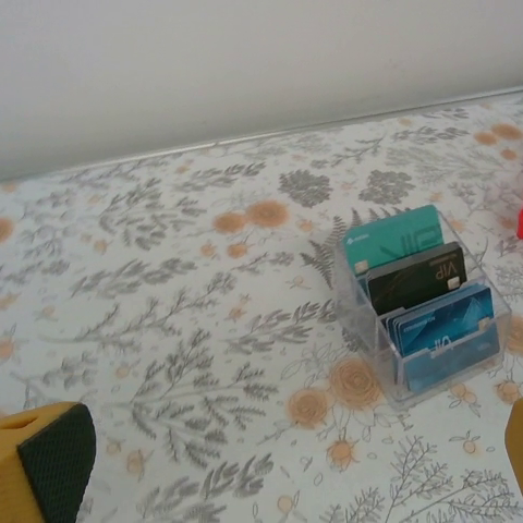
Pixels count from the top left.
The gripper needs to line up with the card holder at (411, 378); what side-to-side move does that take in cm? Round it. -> 8 to the right
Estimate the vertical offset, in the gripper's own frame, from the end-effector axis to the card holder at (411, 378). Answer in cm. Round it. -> 13 down
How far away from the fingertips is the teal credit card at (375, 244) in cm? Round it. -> 25
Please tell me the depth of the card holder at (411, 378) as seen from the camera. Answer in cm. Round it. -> 31
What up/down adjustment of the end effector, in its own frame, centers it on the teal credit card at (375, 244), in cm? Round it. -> 6 down
